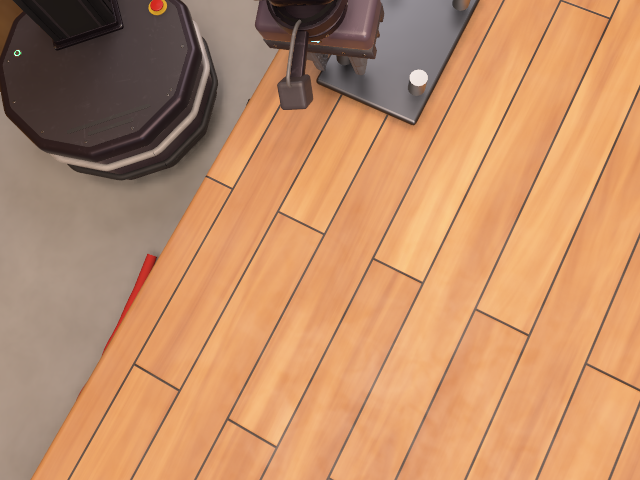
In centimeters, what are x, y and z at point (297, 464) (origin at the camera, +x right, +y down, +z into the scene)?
(-2.3, 23.0, 50.6)

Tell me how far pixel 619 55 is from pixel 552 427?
1.378ft

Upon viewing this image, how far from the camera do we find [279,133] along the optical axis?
58.1 centimetres

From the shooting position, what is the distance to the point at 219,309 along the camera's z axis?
0.545 metres

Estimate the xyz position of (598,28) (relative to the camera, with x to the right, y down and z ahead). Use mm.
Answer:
(324, -246, 575)

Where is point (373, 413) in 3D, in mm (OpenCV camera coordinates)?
(55, 179, 509)

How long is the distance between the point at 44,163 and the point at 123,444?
3.963ft

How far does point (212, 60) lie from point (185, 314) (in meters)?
1.145

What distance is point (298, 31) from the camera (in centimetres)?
41.9

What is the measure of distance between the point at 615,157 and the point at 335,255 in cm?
32.6

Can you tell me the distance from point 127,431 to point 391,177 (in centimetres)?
39.8

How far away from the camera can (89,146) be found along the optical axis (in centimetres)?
117.8

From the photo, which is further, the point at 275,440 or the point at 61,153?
the point at 61,153

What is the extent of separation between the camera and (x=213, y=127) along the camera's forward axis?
1.446 metres

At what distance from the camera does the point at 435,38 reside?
0.580 metres

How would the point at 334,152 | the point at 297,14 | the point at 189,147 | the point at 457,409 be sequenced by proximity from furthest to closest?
the point at 189,147 → the point at 334,152 → the point at 457,409 → the point at 297,14

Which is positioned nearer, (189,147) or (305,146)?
(305,146)

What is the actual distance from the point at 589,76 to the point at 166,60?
97.1 cm

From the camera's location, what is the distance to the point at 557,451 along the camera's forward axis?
48.8cm

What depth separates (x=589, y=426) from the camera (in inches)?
19.30

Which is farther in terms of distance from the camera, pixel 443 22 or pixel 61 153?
pixel 61 153

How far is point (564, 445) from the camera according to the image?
48.9cm

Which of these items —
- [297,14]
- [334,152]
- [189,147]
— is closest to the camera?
[297,14]
